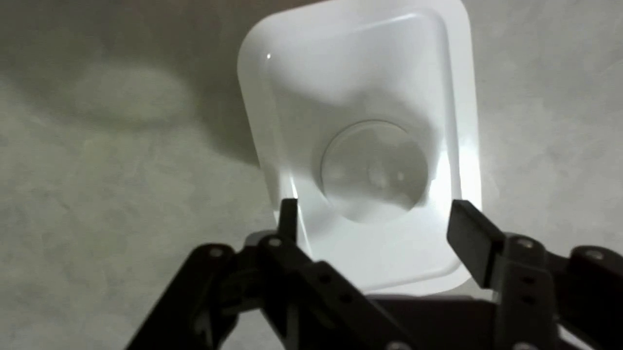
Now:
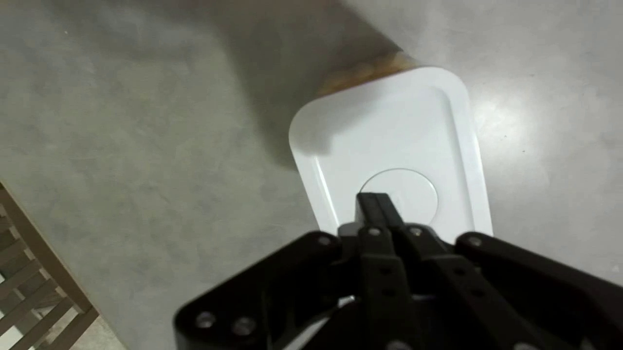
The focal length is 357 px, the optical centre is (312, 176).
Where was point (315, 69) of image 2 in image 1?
hidden
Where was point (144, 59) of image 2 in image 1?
[48, 29]
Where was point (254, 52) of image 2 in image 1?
[188, 31]
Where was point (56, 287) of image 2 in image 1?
out of view
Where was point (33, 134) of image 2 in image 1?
out of view
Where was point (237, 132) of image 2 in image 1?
[163, 126]
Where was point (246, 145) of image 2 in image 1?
[173, 142]
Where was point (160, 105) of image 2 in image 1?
[65, 87]
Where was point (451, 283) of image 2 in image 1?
on the gripper
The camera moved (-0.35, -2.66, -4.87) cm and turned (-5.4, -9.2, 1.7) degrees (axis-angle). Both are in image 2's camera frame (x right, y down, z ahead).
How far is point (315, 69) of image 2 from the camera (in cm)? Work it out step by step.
Same point in image 1: hidden, so can't triangulate
Estimated depth ≈ 35.6 cm
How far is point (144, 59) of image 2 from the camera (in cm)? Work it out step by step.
Same point in image 1: (48, 29)
Lens distortion: small
Corrected for the turn = (48, 29) rotated by (5.4, 9.2, -1.7) degrees = (115, 12)
Shift in y = 12 − 59 = -47 px
Pixels from centre = 12 − 176 = -164 px
Depth = (focal length × move down − pixels from centre × move ahead) / shift = (357 × (-2.66) − (-164) × (-4.87)) / (-47) = (-949.62 − 798.68) / (-47) = -1748.3 / (-47) = 37.2 cm
